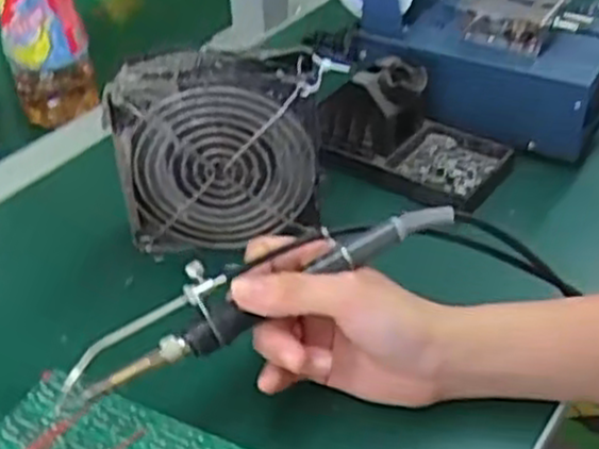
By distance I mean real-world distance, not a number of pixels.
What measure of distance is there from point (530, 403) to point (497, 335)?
0.047 m

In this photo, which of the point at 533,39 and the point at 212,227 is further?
the point at 533,39

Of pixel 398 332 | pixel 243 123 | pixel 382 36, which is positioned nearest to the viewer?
pixel 398 332

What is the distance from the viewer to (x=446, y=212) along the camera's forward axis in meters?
0.433

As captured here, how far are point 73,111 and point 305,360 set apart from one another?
391mm

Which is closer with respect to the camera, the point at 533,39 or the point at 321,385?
the point at 321,385

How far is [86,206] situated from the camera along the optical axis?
589 mm

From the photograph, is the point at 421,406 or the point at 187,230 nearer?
the point at 421,406

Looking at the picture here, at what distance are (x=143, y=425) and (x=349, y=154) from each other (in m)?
0.264

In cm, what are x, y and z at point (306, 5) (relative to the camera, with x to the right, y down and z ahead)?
(0.7, -21.7, 83.9)

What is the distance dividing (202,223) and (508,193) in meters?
0.211

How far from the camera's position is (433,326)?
1.355ft

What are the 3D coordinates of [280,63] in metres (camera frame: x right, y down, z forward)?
(-0.011, -0.095, 0.500)

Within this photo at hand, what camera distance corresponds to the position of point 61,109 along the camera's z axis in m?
0.702

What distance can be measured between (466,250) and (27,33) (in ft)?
1.277

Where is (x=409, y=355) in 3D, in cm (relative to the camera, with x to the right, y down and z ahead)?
(5.4, 6.4, 41.2)

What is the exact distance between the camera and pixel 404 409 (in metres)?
0.434

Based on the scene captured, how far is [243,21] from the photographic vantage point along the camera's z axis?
86.8 centimetres

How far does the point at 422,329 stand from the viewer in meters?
0.411

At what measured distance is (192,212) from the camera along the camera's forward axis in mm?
530

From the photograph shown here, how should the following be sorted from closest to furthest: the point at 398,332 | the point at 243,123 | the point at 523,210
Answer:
the point at 398,332 < the point at 243,123 < the point at 523,210

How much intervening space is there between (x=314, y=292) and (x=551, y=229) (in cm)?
24.6

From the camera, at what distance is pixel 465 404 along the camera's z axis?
1.427ft
